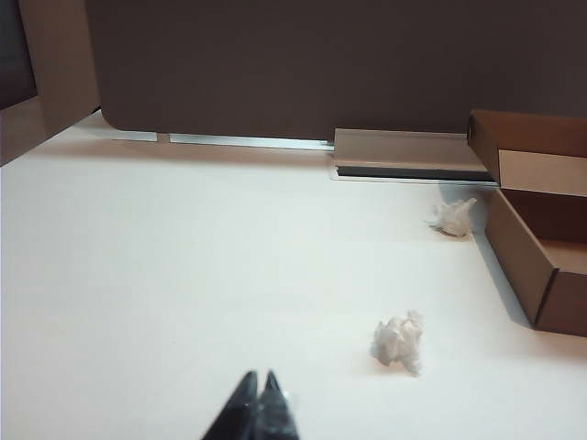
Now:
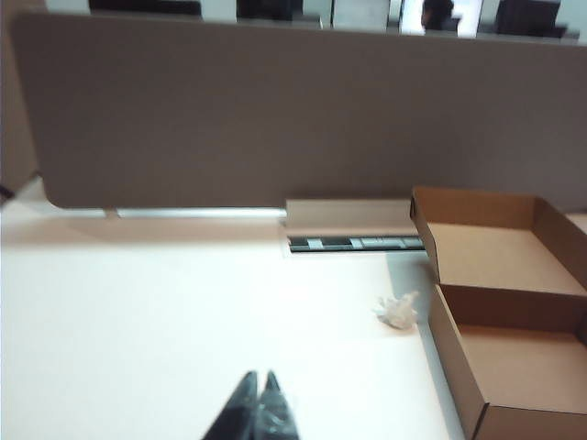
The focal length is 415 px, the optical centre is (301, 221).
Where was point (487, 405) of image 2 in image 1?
[556, 271]
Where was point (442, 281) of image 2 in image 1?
[504, 187]
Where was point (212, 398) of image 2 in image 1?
[259, 270]
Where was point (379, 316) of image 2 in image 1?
[431, 226]
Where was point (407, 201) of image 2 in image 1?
[463, 135]
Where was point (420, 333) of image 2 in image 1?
[476, 241]
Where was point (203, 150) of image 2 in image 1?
[254, 73]
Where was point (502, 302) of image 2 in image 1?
[568, 210]
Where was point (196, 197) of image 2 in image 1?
[245, 124]
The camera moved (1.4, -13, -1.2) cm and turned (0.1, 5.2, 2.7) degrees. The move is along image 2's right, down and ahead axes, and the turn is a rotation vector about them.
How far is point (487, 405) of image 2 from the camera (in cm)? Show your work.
In image 1: (556, 271)
Lens distortion: small
Corrected for the turn = (556, 271) rotated by (-0.1, -5.2, -2.7) degrees = (509, 259)
Parallax in y = 259 − 405 = -146 px
Pixels from centre = 259 − 221 = 38 px
Depth = (focal length × move down − pixels from centre × move ahead) / parallax = (415 × (-13) − 38 × (-1.2)) / (-146) = (-5395 − (-45.6)) / (-146) = -5349.4 / (-146) = 36.6 cm
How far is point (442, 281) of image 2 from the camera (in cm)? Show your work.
In image 1: (504, 187)
Lens distortion: small
Corrected for the turn = (504, 187) rotated by (-0.1, -5.2, -2.7) degrees = (457, 181)
Parallax in y = 181 − 281 = -100 px
Pixels from centre = 181 − 221 = -40 px
Depth = (focal length × move down − pixels from centre × move ahead) / parallax = (415 × (-13) − (-40) × (-1.2)) / (-100) = (-5395 − 48) / (-100) = -5443 / (-100) = 54.4 cm
